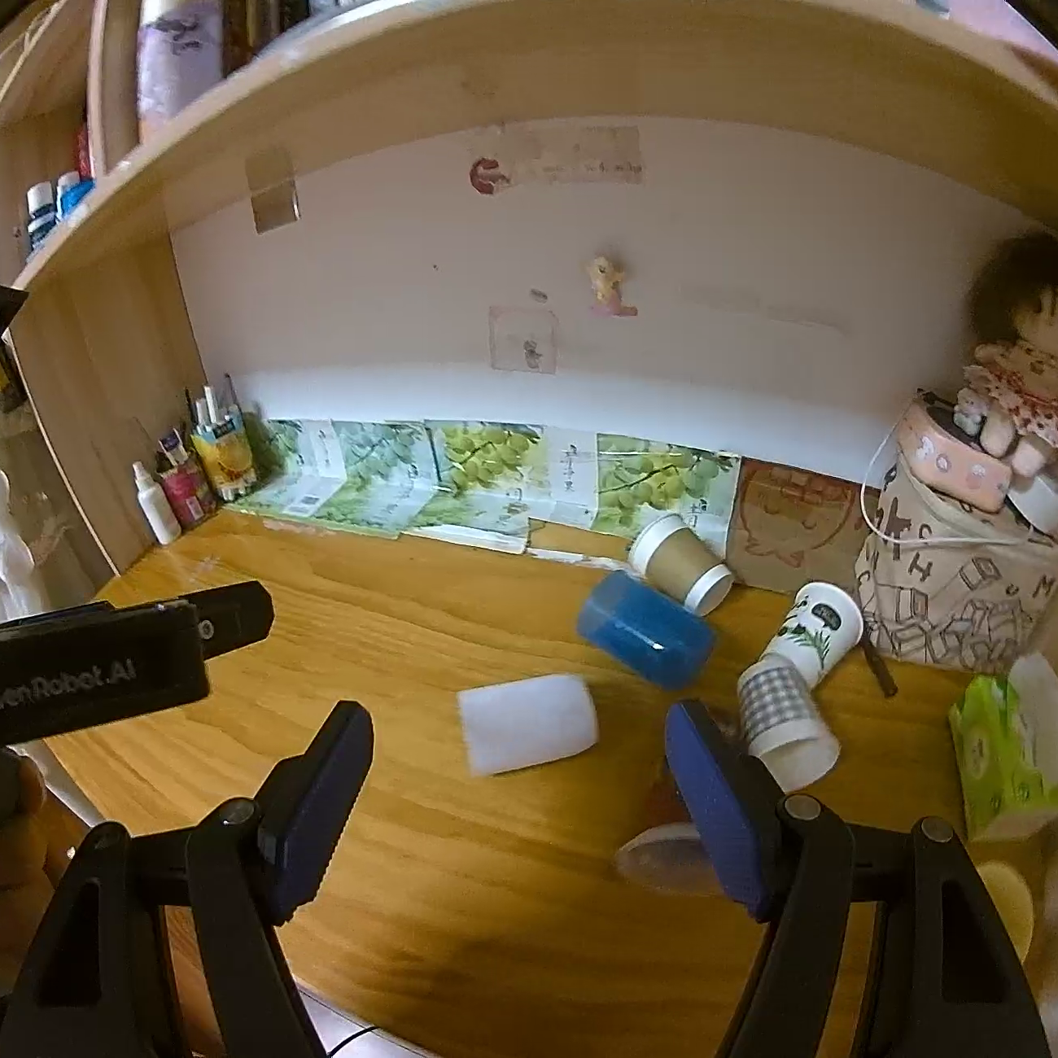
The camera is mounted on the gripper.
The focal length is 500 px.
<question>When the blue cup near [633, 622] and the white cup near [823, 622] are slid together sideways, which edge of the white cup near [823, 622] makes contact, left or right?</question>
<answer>left</answer>
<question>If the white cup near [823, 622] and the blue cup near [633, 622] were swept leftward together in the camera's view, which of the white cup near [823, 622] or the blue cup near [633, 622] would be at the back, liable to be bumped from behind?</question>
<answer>the white cup</answer>
